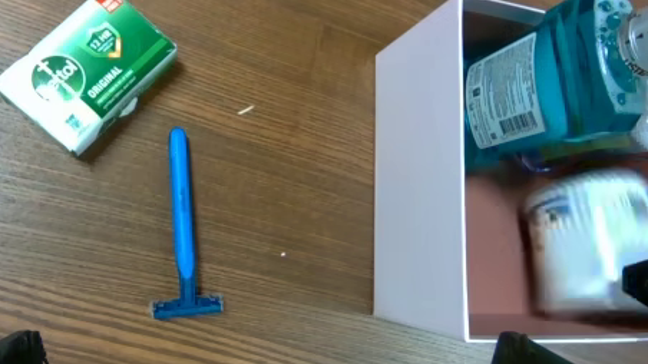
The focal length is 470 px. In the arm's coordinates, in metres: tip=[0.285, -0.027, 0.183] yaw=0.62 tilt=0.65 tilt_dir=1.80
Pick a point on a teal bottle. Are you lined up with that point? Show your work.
Teal bottle: pixel (542, 67)
Spot straight below the gripper: (177, 290)
Offset right in the image ≈ 0.184 m
Offset up in the image ≈ 0.124 m
Image right, in the arm's axes = (cos(yaw), sin(yaw)) = (cos(0.62), sin(0.62)) = (0.814, 0.581)
Image up, in the arm's axes = (-sin(yaw), cos(yaw)) = (-0.581, 0.814)
Move = offset right × image right + offset up × image up = 0.184 × (0.814, 0.581) + 0.124 × (-0.581, 0.814) = (0.078, 0.208) m
Goal = tip + move = (0.285, -0.027) + (0.078, 0.208) = (0.363, 0.181) m
Distance to move = √(0.078² + 0.208²) = 0.222 m
Lined up (within 0.02 m)? 0.222 ≥ 0.02, so no
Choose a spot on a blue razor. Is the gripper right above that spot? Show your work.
Blue razor: pixel (182, 224)
Spot straight below the gripper: (177, 290)
Offset right in the image ≈ 0.000 m
Offset up in the image ≈ 0.038 m
Image right, in the arm's axes = (cos(yaw), sin(yaw)) = (cos(0.62), sin(0.62)) = (0.814, 0.581)
Image up, in the arm's axes = (-sin(yaw), cos(yaw)) = (-0.581, 0.814)
Move = offset right × image right + offset up × image up = 0.000 × (0.814, 0.581) + 0.038 × (-0.581, 0.814) = (-0.022, 0.031) m
Goal = tip + move = (0.285, -0.027) + (-0.022, 0.031) = (0.263, 0.004) m
Distance to move = √((-0.022)² + 0.031²) = 0.038 m
Lined up (within 0.02 m)? 0.038 ≥ 0.02, so no
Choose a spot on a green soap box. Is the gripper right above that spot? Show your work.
Green soap box: pixel (86, 67)
Spot straight below the gripper: (177, 290)
Offset right in the image ≈ -0.057 m
Offset up in the image ≈ 0.122 m
Image right, in the arm's axes = (cos(yaw), sin(yaw)) = (cos(0.62), sin(0.62)) = (0.814, 0.581)
Image up, in the arm's axes = (-sin(yaw), cos(yaw)) = (-0.581, 0.814)
Move = offset right × image right + offset up × image up = -0.057 × (0.814, 0.581) + 0.122 × (-0.581, 0.814) = (-0.117, 0.066) m
Goal = tip + move = (0.285, -0.027) + (-0.117, 0.066) = (0.168, 0.039) m
Distance to move = √((-0.117)² + 0.066²) = 0.134 m
Lined up (within 0.02 m)? 0.134 ≥ 0.02, so no
